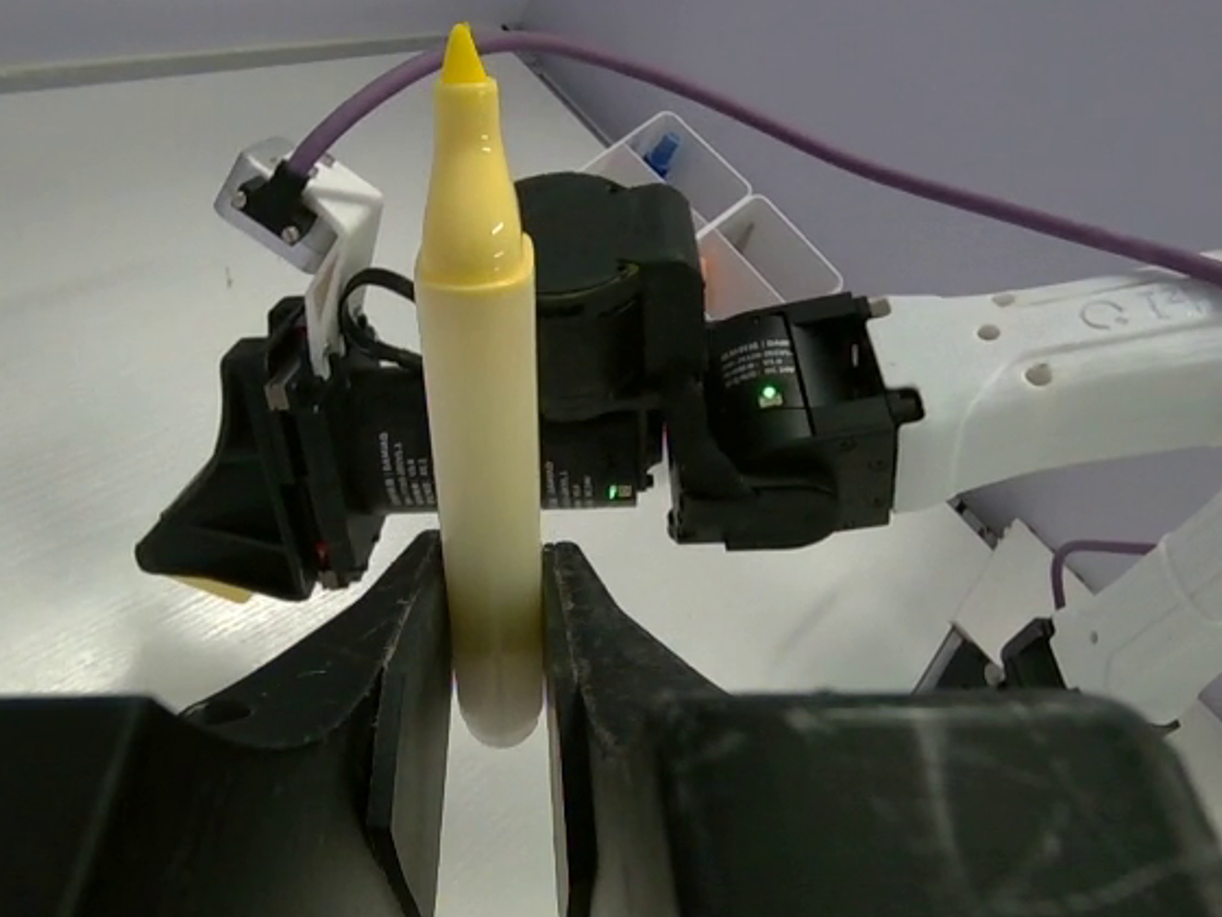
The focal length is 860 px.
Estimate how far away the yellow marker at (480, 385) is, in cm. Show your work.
Actual span ≈ 1.4 cm
Opposite edges: (425, 387), (534, 384)
Span in the image = sqrt((534 - 425)^2 + (387 - 384)^2) = 109 px
Depth = focal length * actual span / span in the image = 860 * 1.4 / 109 = 11.0 cm
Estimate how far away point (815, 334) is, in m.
0.299
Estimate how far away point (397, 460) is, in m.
0.302
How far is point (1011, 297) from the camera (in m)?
0.290
